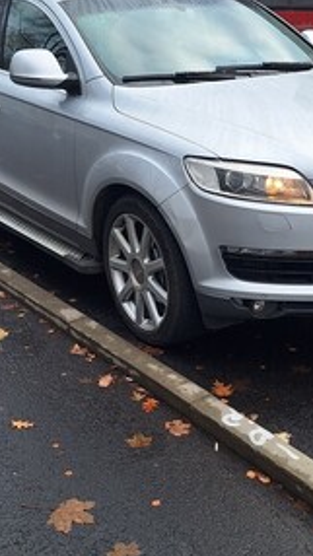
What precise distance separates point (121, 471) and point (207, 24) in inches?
115

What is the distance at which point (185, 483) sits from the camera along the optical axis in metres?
3.24

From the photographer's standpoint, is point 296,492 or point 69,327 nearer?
point 296,492

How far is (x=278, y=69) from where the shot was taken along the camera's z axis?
4980 mm

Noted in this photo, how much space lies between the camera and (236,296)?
12.3 feet

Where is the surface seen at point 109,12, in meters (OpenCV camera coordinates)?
(-0.27, -1.52, 4.94)

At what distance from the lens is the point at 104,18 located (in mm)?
4883

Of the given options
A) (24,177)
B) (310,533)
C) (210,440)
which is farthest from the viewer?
(24,177)

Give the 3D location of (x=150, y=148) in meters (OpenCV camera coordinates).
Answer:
(-0.03, -0.60, 4.02)

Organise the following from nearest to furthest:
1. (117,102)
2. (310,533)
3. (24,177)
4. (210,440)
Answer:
(310,533) < (210,440) < (117,102) < (24,177)

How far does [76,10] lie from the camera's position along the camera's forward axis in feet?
16.1

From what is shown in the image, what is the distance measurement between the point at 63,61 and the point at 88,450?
2.32 meters

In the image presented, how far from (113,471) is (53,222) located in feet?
6.64

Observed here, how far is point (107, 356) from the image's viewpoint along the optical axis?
4236 mm

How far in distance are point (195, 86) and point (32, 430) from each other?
6.35 ft

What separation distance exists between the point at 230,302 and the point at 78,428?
32.7 inches

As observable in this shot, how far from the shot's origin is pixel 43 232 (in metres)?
5.25

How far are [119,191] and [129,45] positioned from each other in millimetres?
944

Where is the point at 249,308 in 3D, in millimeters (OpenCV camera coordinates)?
(403, 129, 3779)

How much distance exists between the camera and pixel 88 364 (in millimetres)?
4261

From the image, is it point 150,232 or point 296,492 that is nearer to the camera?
point 296,492

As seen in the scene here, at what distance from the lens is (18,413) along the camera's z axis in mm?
3841

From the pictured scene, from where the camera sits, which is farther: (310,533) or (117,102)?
(117,102)
